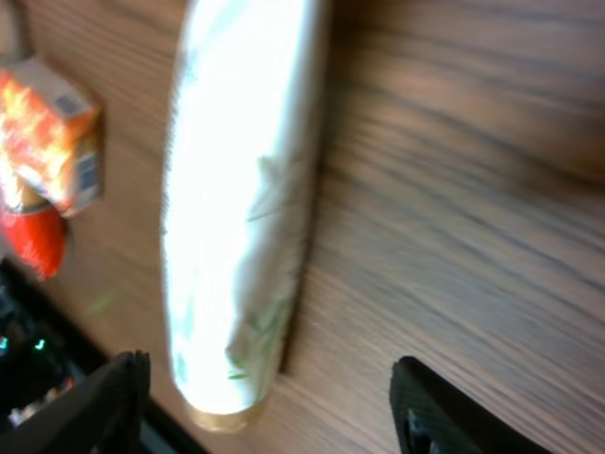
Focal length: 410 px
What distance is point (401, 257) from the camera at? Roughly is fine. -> 14 centimetres
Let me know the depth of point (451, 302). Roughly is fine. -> 14 centimetres
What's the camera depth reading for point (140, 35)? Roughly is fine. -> 16 centimetres
